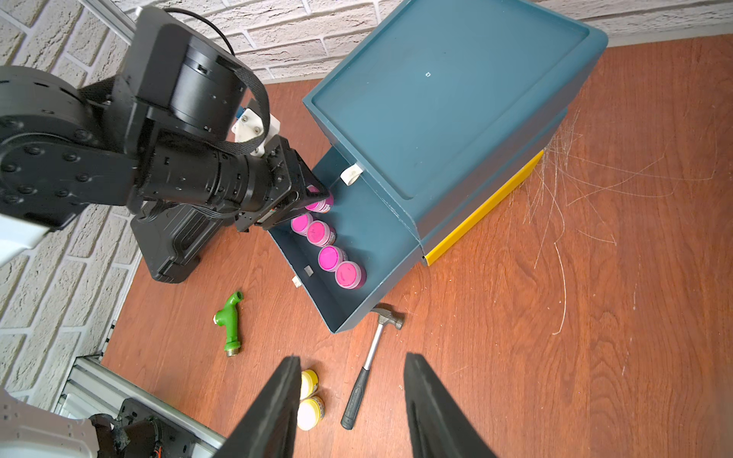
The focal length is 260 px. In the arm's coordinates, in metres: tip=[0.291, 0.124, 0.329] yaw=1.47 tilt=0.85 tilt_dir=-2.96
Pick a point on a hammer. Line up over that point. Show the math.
Hammer: pixel (385, 318)
Where the gripper would land: (420, 335)
Gap right in the image ≈ -0.050 m
Gap up in the image ≈ 0.021 m
Image right, in the arm's axes = (cos(yaw), sin(yaw)) = (cos(1.47), sin(1.47)) = (0.101, 0.995)
Image up, in the arm's axes = (-sin(yaw), cos(yaw)) = (-0.995, 0.101)
Move = gap right × image right + gap up × image up = -0.050 × (0.101, 0.995) + 0.021 × (-0.995, 0.101) = (-0.026, -0.048) m
Goal = tip + move = (0.291, 0.124) + (-0.026, -0.048) = (0.265, 0.076) m
Distance to move = √((-0.026)² + (-0.048)²) = 0.055 m
Lined up before moving (within 0.02 m)? 0.055 ≥ 0.02, so no
